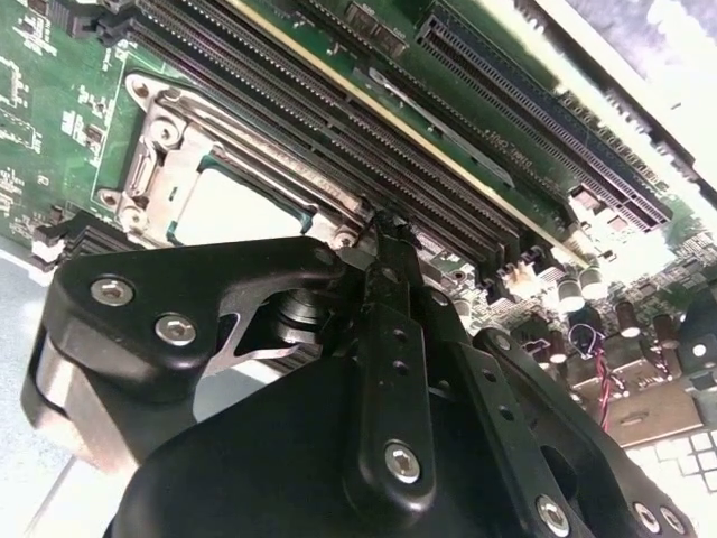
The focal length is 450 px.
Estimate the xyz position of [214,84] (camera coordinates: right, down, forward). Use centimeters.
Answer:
(-4.2, -5.4, 13.1)

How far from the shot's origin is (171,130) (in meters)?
0.138

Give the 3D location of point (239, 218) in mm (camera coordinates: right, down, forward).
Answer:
(-42, -17, 159)

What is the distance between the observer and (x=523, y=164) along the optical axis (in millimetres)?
134

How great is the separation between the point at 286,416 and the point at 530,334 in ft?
0.447

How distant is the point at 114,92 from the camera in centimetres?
14.1

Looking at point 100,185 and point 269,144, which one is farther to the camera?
point 100,185

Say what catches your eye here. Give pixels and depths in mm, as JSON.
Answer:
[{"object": "cpu", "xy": [230, 209], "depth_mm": 157}]

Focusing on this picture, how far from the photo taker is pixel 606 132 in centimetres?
12.2

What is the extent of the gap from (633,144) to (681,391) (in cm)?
9.6

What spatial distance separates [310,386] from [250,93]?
0.092 meters

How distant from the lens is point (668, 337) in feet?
0.525

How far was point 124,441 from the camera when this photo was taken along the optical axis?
0.202ft

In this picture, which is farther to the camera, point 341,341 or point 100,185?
point 100,185

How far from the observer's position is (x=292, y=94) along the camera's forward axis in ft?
0.421

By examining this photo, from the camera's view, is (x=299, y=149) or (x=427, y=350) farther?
(x=299, y=149)

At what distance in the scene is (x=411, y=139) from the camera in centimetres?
13.1

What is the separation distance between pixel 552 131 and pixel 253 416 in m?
0.100
